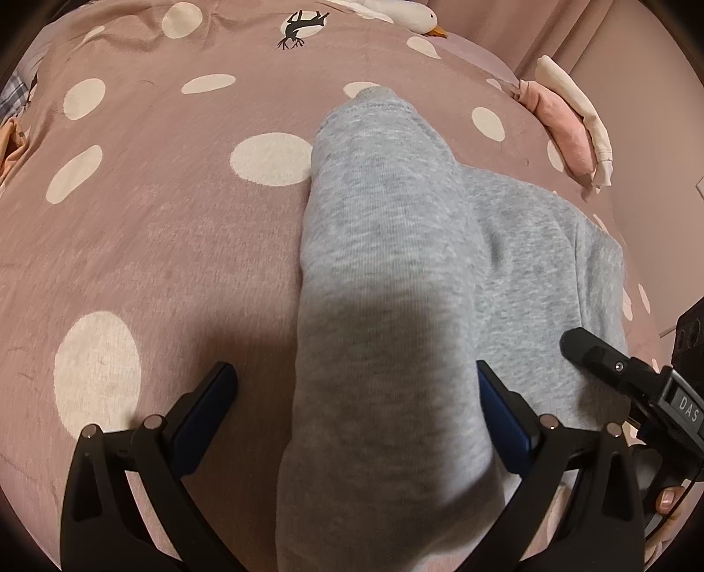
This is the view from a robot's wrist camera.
From the viewpoint of this photo, the point at (318, 406) is seventy-one millimetres away.
The distance between the camera and the spotted bedspread at pixel (154, 247) comes out to one hundred twenty millimetres.
Along the camera's viewing axis, the bed at pixel (176, 247) is one hundred twenty-four millimetres out.
The scene depth at the sweatpants at pixel (519, 247) is one hundred thirty millimetres.
The point at (398, 307) appears at a camera distance of seventy millimetres.
The point at (295, 115) is at a depth of two hundred sixteen millimetres.
The z-distance from the camera to the point at (508, 137) is three hundred thirty-six millimetres.
